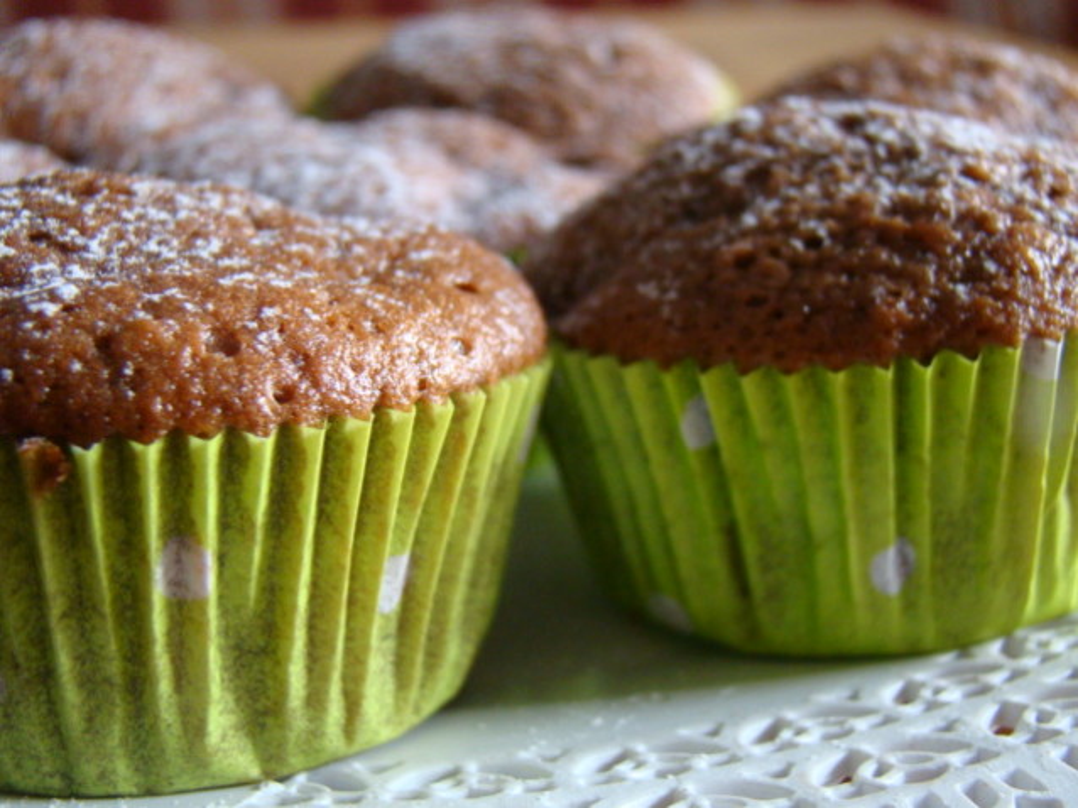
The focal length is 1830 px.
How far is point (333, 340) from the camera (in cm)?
18.5
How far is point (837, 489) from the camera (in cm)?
20.4
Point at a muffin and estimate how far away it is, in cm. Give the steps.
Position in the image: (386, 171)
Edges: (132, 151), (598, 188)
Size in pixels = √((598 − 132)² + (188 − 151)²) = 467 px
Actual size ≈ 6.5 cm
Distance = focal length × actual size ÷ size in pixels = 1830 × 6.5 ÷ 467 = 25.5 cm
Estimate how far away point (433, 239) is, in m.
0.21
